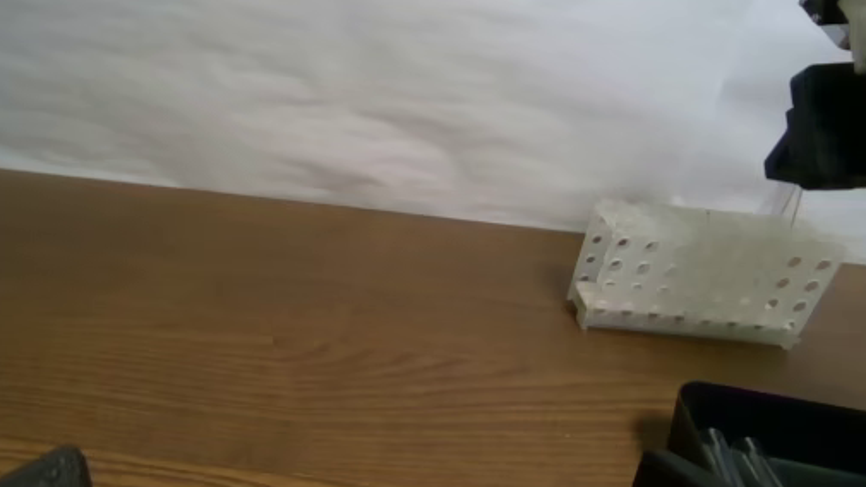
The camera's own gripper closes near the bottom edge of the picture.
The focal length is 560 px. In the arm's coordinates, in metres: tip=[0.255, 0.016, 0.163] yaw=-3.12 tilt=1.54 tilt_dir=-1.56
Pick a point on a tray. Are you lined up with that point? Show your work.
Tray: pixel (832, 441)
Spot straight below the gripper: below the image
Offset right in the image ≈ 0.288 m
Offset up in the image ≈ 0.192 m
Image right, in the arm's axes = (cos(yaw), sin(yaw)) = (cos(-3.12), sin(-3.12)) = (-1.000, -0.022)
Image up, in the arm's axes = (-sin(yaw), cos(yaw)) = (0.022, -1.000)
Move = offset right · image right + offset up · image up = 0.288 · (-1.000, -0.022) + 0.192 · (0.022, -1.000) = (-0.284, -0.198) m
Target = tip + move = (0.255, 0.016) + (-0.284, -0.198) = (-0.029, -0.182) m
Length of the move = √((-0.284)² + (-0.198)²) = 0.346 m
Lined up (within 0.02 m)? 0.346 ≥ 0.02, so no
